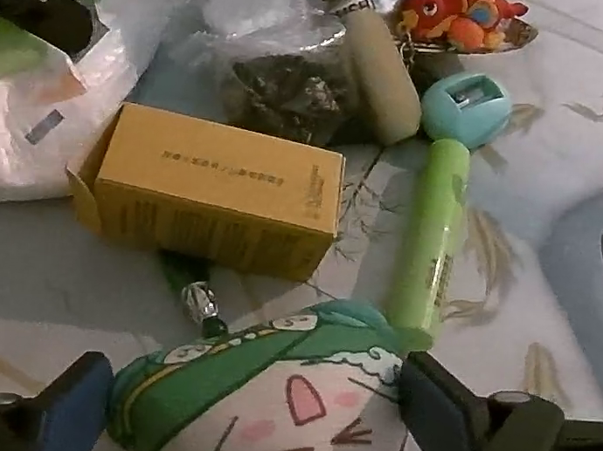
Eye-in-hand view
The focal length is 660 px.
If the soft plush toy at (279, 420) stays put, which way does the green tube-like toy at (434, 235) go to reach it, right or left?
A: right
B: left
B
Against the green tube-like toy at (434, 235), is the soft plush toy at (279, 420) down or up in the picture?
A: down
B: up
A
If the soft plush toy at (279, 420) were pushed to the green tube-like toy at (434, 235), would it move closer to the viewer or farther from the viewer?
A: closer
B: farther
B
